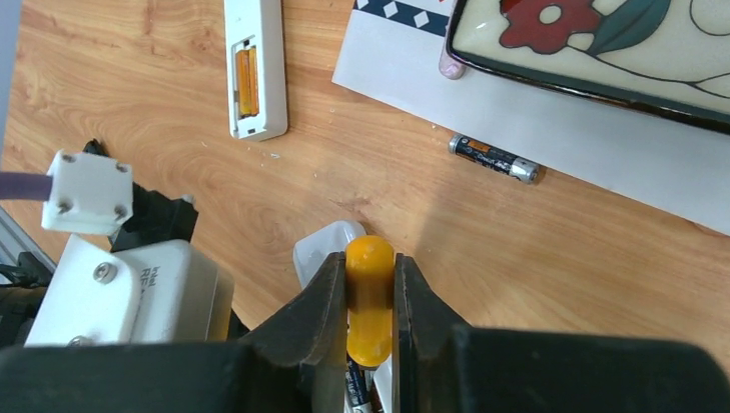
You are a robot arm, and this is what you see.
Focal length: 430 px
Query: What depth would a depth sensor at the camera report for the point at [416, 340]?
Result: About 3.0 inches
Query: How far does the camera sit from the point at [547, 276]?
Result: About 7.4 inches
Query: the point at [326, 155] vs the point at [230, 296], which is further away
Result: The point at [326, 155]
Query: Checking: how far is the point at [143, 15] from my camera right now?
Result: About 15.2 inches
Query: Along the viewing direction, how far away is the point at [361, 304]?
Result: About 5.3 inches
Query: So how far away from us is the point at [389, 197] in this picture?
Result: About 9.3 inches
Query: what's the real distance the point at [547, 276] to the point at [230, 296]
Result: About 5.3 inches
